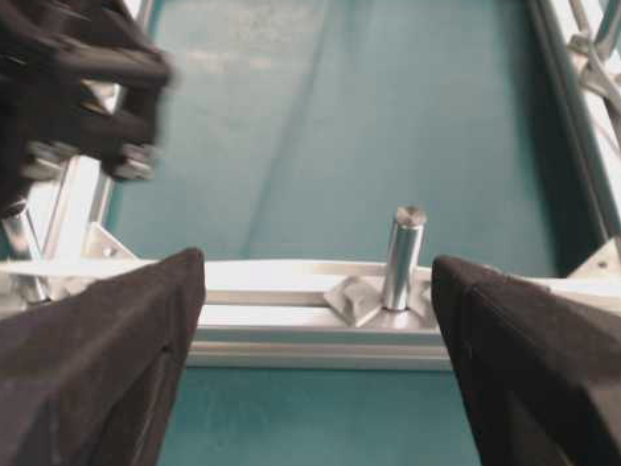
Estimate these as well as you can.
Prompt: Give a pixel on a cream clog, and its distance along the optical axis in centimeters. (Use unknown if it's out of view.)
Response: unknown

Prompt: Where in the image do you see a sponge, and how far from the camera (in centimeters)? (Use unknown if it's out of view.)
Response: unknown

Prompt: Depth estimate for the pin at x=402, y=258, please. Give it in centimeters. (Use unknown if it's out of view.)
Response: Somewhere near 32.7 centimeters.

